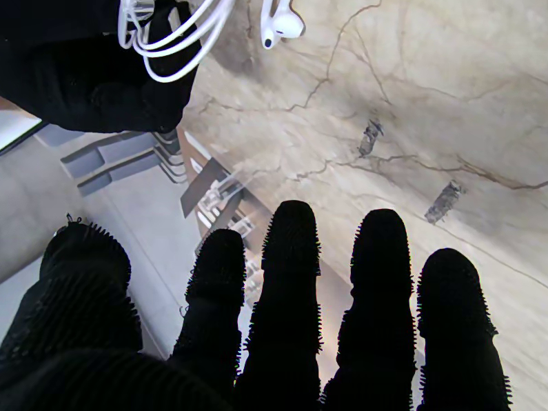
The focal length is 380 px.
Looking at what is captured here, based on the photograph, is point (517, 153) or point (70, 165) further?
point (70, 165)

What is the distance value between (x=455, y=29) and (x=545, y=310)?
150 mm

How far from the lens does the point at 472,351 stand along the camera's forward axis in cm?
10.2

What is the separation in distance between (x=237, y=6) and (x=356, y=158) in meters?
0.121

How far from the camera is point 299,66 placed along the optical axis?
0.226m

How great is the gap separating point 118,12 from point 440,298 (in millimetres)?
182

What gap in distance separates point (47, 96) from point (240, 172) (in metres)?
0.447

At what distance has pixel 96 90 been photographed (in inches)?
7.80

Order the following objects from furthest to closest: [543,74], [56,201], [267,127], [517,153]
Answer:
[56,201], [267,127], [517,153], [543,74]

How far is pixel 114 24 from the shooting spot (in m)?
0.181

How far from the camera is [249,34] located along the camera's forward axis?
251 millimetres

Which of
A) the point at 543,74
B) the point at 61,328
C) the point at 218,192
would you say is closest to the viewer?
the point at 61,328

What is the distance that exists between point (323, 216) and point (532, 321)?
0.728 ft

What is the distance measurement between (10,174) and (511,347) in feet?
3.321

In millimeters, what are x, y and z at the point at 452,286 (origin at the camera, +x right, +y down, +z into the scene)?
(53, 24, 111)

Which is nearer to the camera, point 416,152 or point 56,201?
point 416,152

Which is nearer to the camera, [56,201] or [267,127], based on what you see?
[267,127]

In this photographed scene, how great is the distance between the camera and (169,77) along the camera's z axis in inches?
7.79

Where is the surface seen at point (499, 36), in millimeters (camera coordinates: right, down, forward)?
(68, -51, 114)

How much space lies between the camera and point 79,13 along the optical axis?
0.561 feet

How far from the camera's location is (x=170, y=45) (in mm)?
193

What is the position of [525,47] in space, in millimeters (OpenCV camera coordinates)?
(73, -46, 110)

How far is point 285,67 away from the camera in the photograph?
0.243 meters
